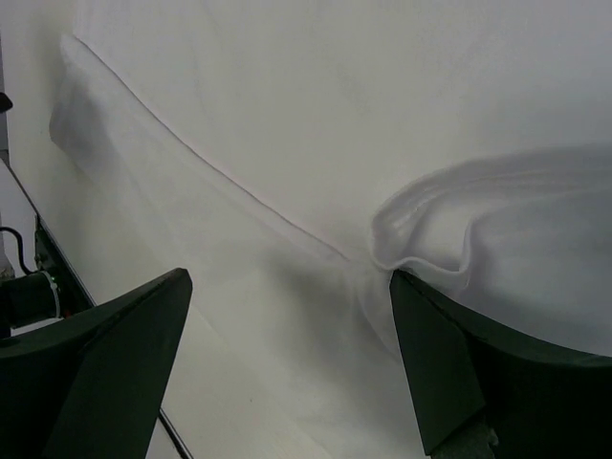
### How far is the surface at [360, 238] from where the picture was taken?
6.9 inches.

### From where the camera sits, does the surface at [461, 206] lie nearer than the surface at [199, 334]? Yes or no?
Yes.

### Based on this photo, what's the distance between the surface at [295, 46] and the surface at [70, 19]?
11.4 inches.

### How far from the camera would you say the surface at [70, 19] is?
13.5 inches.

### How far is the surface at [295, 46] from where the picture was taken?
7.1 inches.

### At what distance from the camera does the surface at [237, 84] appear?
8.3 inches.

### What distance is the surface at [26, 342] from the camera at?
2.9 inches.

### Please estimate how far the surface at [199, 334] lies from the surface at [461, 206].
8.9 inches.

